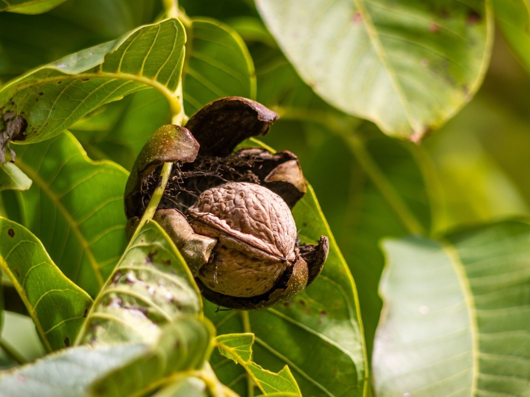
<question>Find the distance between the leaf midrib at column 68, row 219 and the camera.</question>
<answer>29.9cm</answer>
